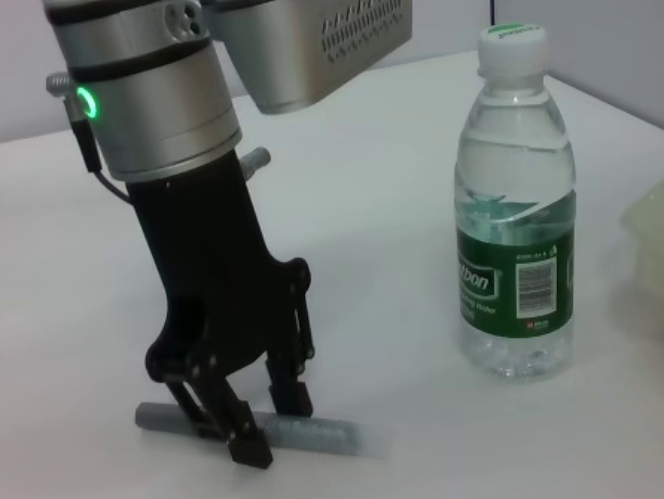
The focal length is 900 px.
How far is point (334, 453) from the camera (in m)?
0.428
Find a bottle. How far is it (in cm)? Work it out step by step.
Pixel: (515, 158)
Edge pixels: (515, 24), (515, 377)
Apparent span = 377 - 24 = 353 px
Real span: about 18.0 cm
Depth = focal length * real span / apparent span = 900 * 18.0 / 353 = 45.9 cm
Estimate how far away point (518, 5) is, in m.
0.944
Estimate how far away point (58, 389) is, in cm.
49.0
